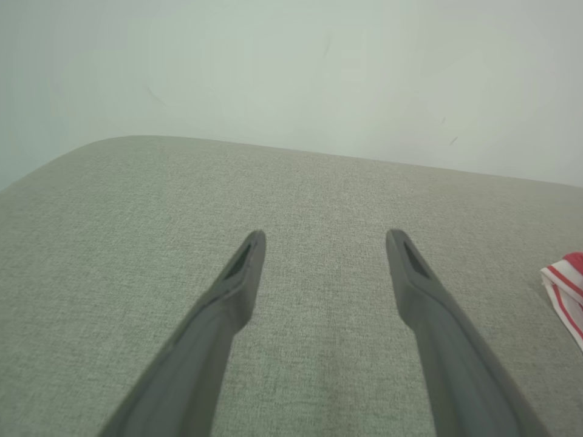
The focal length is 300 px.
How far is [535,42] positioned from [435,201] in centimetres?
40.8

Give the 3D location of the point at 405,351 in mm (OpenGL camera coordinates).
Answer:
(68, -80, -166)

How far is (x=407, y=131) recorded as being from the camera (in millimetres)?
560

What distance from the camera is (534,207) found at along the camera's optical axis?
31.3 cm

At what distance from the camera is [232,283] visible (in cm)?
8.5

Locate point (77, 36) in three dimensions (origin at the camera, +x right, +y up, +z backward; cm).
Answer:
(-36.4, 31.0, -53.0)

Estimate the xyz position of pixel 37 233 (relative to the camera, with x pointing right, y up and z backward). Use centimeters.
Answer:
(-20.3, -1.3, -24.8)

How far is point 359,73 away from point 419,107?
13.0 centimetres

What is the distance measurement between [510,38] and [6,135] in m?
0.975

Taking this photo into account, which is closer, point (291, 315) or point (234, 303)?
point (234, 303)

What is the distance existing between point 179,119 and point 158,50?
116 mm

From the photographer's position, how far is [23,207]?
0.926 feet

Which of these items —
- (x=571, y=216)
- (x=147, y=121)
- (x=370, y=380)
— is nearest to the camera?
(x=370, y=380)

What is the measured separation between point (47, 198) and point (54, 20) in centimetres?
42.2

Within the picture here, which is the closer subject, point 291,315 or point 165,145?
point 291,315

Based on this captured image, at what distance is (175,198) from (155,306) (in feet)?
0.415

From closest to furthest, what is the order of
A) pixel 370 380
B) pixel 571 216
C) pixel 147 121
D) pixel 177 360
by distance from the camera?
pixel 177 360, pixel 370 380, pixel 571 216, pixel 147 121

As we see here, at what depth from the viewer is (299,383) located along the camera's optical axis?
0.504 feet

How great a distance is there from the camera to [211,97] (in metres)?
0.566

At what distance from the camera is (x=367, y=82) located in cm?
52.6

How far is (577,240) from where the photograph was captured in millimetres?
259

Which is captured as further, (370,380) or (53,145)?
(53,145)

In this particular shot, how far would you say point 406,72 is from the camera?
0.509 meters
